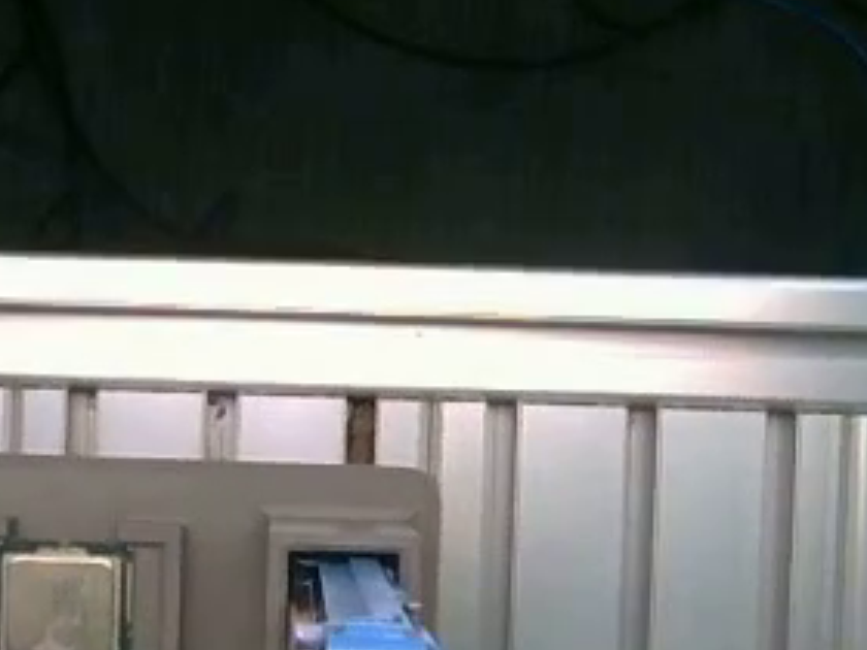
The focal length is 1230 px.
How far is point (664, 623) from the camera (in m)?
0.34
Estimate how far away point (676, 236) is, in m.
1.15
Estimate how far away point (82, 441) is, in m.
0.35
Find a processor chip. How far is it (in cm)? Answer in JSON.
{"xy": [60, 589], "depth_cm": 32.8}
